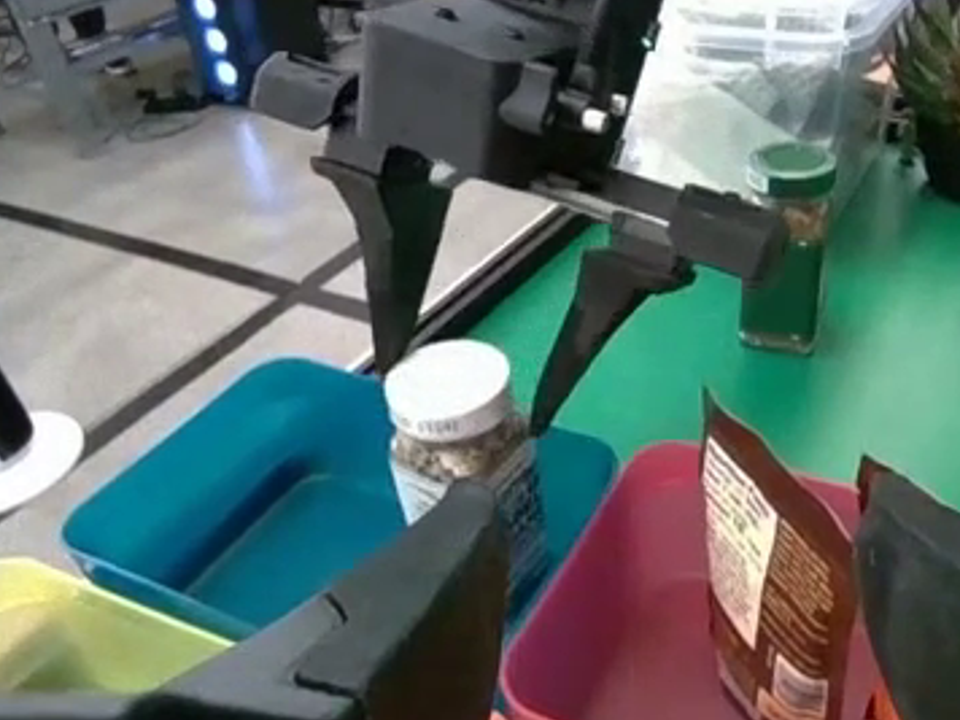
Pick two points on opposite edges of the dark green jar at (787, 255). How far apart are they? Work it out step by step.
Actual span ≈ 11.2 cm
Edge pixels: (782, 349), (793, 144)
Apparent span = √((793 - 782)² + (349 - 144)²) = 205 px
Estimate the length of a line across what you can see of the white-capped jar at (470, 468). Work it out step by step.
Actual span ≈ 5.1 cm
Edge pixels: (395, 477), (534, 461)
Apparent span = √((534 - 395)² + (477 - 461)²) = 140 px
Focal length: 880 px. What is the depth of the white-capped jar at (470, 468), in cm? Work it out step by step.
Distance from the camera = focal length · actual span / apparent span = 880 · 5.1 / 140 = 32.1 cm
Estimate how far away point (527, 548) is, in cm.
35.0
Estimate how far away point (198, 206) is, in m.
2.604
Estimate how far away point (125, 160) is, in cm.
289.2
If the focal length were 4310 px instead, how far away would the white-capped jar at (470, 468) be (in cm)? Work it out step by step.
Distance from the camera = focal length · actual span / apparent span = 4310 · 5.1 / 140 = 157.0 cm
